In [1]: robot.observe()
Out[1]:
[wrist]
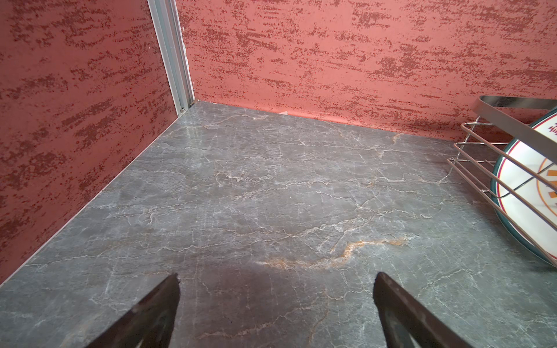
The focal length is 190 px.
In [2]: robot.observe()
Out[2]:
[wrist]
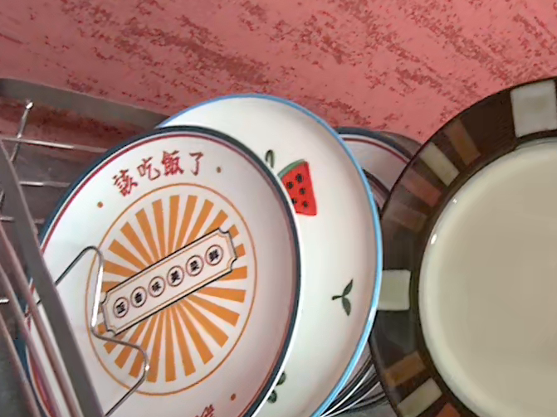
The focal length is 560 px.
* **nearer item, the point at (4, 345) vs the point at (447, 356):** The point at (447, 356).
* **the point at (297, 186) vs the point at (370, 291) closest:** The point at (370, 291).
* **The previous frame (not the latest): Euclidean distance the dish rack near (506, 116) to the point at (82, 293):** 45 centimetres.
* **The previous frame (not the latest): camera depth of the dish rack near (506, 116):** 22 centimetres.
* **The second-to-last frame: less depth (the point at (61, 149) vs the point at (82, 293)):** The point at (82, 293).
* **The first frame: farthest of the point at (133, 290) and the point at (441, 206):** The point at (441, 206).
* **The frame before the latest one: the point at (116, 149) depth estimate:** 32 centimetres.
